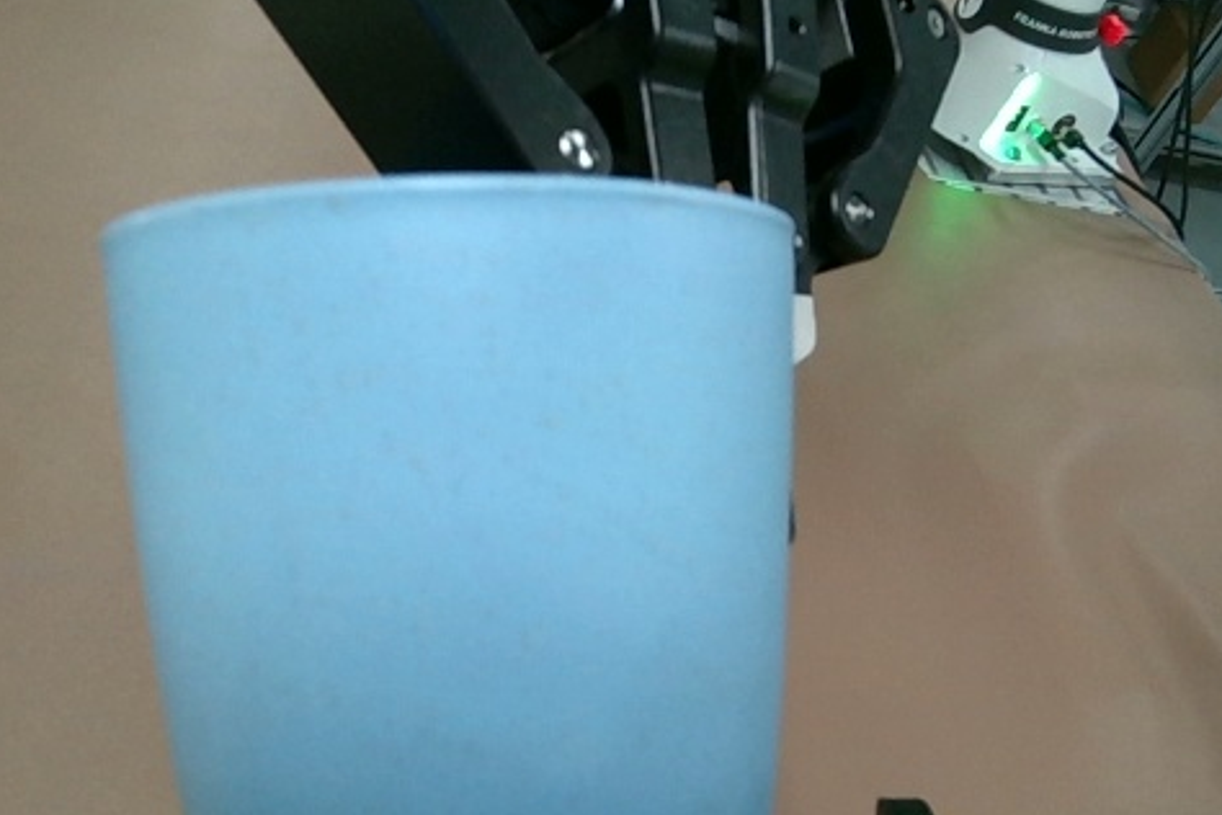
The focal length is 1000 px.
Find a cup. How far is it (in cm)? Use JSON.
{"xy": [457, 426], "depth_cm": 9.2}
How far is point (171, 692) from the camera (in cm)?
10.8
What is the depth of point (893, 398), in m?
0.699
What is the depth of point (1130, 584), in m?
0.647
